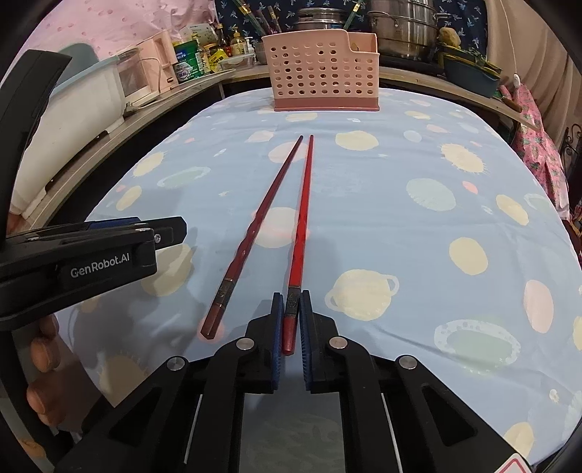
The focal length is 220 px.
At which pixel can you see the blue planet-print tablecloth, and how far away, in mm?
(418, 233), 149 mm

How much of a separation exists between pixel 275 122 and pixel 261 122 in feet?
0.087

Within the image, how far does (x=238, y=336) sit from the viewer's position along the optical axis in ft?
0.393

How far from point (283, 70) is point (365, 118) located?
0.157 m

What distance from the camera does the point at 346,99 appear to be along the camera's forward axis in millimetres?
311

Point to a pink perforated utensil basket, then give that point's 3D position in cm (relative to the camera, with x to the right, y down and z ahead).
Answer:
(322, 69), at (4.8, -28.1, 27.8)

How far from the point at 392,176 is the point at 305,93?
23.7cm

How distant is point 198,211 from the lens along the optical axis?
0.196m

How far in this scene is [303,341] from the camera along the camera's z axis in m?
0.085

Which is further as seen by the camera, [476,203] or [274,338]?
[476,203]

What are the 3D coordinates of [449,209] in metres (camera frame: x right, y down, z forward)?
(0.135, -0.030, 0.158)

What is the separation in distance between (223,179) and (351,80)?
26.4 centimetres

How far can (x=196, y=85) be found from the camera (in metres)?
0.435

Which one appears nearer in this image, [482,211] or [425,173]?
[482,211]

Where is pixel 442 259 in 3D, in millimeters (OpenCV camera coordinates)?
(103, 11, 131)

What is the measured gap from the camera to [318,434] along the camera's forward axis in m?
0.080

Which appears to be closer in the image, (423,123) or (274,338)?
(274,338)

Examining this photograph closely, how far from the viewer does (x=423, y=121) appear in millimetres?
278

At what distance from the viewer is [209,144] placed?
291mm
